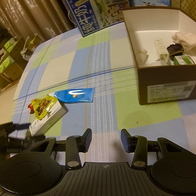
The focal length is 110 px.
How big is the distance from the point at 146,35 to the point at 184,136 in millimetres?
375

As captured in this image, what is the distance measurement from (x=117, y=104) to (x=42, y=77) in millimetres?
351

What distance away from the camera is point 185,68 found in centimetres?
13.1

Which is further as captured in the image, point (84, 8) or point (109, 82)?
point (84, 8)

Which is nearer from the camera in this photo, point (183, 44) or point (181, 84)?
point (181, 84)

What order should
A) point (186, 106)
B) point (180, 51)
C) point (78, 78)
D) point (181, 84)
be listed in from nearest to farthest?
point (181, 84) < point (186, 106) < point (180, 51) < point (78, 78)

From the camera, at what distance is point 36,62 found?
0.536m

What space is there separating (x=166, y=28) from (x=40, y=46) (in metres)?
0.760

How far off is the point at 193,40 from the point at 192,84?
0.200 metres

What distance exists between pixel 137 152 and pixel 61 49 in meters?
0.566

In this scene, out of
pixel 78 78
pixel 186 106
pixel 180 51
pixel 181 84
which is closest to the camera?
pixel 181 84

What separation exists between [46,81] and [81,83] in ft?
0.556

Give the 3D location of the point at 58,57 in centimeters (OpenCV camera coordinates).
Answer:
(-18.0, -18.4, 47.1)

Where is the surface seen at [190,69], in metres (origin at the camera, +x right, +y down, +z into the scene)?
(0.142, -0.047, 0.130)

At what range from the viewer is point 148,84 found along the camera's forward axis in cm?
17.8

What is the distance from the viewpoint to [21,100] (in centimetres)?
41.8

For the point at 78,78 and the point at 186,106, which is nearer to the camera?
the point at 186,106

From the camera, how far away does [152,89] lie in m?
0.188

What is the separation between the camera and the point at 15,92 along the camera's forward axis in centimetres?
47.5

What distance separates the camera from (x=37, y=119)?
0.288m

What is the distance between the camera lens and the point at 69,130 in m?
0.270

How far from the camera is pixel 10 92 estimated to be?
109.8 centimetres

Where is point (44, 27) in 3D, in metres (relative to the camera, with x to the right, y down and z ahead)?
(-0.825, -1.069, 1.323)
